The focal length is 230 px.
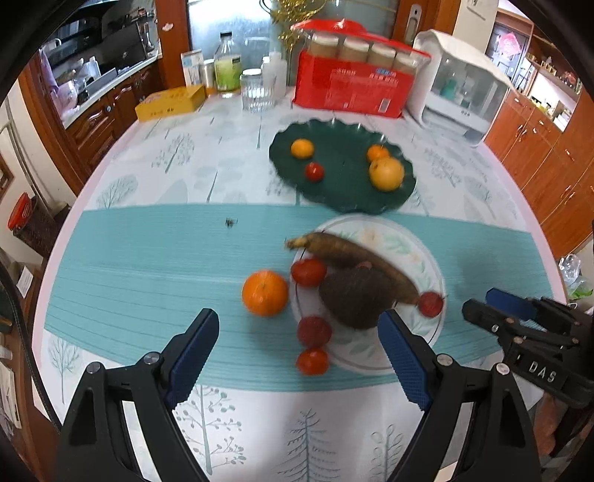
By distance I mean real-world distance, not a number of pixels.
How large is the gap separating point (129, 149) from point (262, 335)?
0.49 meters

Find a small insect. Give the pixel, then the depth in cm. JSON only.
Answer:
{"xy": [230, 223], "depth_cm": 28.6}

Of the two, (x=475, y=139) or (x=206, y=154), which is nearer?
(x=206, y=154)

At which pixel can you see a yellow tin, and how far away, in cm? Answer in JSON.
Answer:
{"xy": [171, 104], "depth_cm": 42.3}

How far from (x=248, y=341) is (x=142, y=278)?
0.16 meters

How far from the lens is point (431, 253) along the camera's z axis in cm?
28.4

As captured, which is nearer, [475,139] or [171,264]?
[171,264]

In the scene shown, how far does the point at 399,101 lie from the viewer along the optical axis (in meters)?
0.44

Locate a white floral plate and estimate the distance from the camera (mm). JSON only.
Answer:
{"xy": [423, 260], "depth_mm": 277}

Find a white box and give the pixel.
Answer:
[460,85]

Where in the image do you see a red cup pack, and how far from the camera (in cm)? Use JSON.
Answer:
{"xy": [353, 89], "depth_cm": 41.4}

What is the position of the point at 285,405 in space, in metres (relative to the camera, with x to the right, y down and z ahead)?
(-0.010, 0.148, 0.184)

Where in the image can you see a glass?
[254, 91]

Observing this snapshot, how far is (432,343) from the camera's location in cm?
21.9

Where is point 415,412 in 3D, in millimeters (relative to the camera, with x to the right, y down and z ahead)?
(131, 176, 178)

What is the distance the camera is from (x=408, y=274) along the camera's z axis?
0.868ft

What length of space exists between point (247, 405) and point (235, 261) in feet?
0.52

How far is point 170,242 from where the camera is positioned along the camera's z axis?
265mm

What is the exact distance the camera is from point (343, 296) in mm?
198

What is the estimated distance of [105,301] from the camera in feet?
0.70

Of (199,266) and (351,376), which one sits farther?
(199,266)

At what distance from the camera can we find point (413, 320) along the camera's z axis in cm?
23.4

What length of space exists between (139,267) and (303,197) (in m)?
0.24
